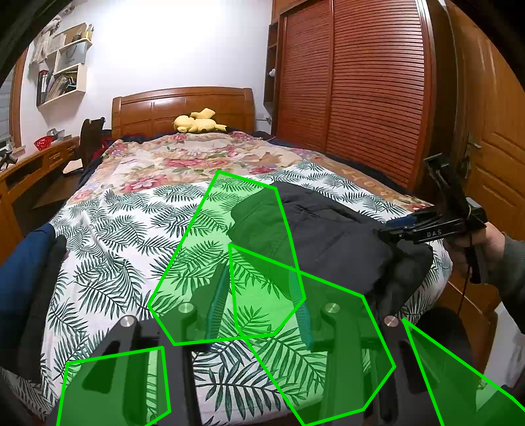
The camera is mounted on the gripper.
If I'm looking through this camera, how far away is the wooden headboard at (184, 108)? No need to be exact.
Roughly 1.7 m.
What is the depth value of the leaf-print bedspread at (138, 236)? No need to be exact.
Around 0.4 m.
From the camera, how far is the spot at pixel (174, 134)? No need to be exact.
That's 1.5 m.
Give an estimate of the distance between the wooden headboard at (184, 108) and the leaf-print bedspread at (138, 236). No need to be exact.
My estimate is 1.7 m.
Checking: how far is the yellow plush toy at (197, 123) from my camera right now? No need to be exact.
Maybe 1.6 m.
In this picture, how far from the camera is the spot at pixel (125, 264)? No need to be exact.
Around 0.3 m.
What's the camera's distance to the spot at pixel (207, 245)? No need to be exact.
Depth: 0.4 m.
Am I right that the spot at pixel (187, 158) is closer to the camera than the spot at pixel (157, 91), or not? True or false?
true
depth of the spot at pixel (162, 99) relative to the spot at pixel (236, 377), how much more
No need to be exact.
It's 1.4 m deeper.
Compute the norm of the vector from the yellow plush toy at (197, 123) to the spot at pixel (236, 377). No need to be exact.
About 1.9 m.
